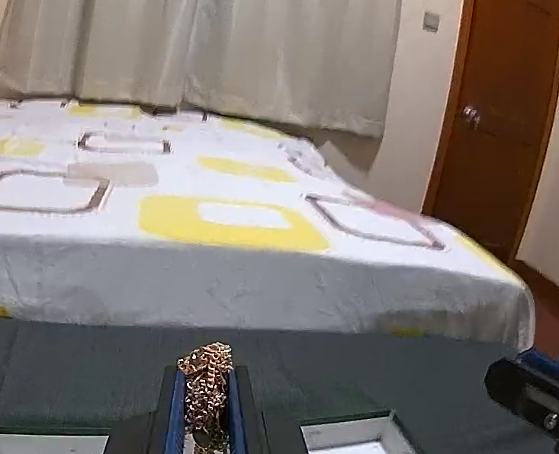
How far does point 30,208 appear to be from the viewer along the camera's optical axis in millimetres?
591

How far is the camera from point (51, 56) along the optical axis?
1.603 meters

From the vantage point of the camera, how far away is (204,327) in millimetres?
539

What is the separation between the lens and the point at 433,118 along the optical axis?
219.9cm

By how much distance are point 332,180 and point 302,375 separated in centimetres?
71.0

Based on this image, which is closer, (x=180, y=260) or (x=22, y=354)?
(x=22, y=354)

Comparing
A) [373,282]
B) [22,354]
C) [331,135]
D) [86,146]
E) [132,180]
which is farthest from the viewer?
[331,135]

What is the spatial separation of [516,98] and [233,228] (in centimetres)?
225.8

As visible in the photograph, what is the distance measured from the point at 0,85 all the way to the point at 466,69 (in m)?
2.119

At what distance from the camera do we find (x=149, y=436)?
0.273ft

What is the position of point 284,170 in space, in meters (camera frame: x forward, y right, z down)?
(1.126, 0.014, -0.136)

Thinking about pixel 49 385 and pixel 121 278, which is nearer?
pixel 49 385

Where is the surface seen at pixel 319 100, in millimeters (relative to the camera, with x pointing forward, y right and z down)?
(1927, 178, -532)

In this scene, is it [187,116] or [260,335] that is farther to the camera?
[187,116]

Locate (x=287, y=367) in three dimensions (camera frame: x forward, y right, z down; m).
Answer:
(0.497, 0.011, 0.152)

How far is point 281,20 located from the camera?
5.784ft

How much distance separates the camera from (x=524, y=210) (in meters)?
2.554

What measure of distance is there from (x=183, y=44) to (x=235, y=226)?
133.3 cm

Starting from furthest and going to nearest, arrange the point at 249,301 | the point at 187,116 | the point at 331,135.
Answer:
the point at 331,135, the point at 187,116, the point at 249,301

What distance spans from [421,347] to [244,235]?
0.280m

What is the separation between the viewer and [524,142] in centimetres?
238.1

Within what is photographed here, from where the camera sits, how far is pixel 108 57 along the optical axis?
1646 millimetres

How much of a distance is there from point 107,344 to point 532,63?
8.558 ft
